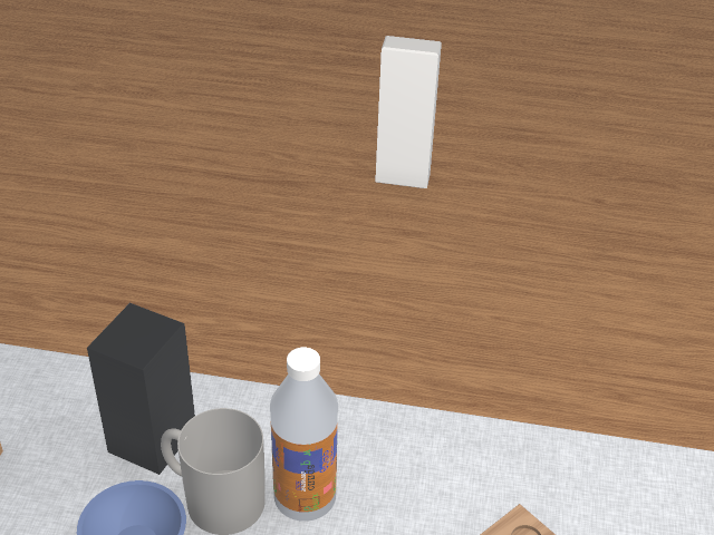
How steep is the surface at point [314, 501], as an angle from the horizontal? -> 90 degrees
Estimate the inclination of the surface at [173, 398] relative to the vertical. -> 0 degrees
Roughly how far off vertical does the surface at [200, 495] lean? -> 1 degree
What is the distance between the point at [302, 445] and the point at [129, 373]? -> 18 cm
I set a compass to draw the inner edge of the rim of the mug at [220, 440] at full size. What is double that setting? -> 8 cm
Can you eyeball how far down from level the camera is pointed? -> 41 degrees
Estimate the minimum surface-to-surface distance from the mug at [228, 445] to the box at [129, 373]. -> 1 cm
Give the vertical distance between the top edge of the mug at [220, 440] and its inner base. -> 9 cm
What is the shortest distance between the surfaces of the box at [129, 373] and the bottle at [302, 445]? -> 11 cm
